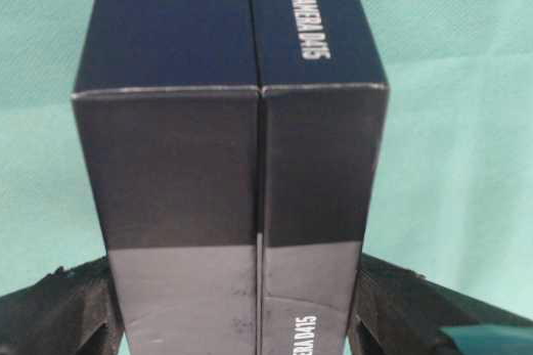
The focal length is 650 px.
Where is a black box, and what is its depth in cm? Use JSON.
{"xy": [165, 97], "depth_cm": 10.3}
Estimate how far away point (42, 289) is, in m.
0.129
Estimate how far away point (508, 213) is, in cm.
27.5
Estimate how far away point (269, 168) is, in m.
0.113
